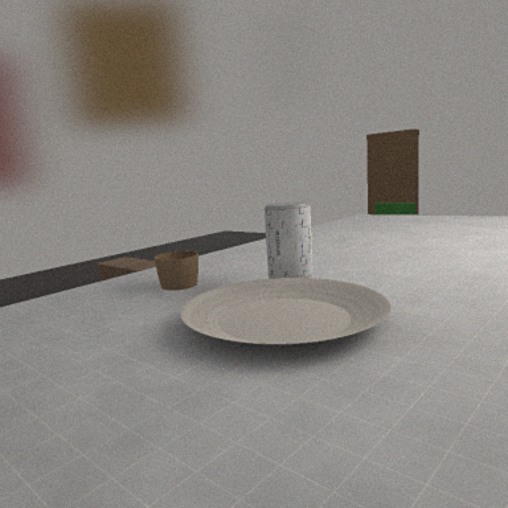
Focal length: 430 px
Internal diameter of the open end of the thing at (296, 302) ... 9 inches
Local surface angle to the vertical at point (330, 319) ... 90°
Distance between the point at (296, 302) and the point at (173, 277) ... 8 inches
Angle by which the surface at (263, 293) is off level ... 22°
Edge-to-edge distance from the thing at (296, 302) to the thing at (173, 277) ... 4 inches
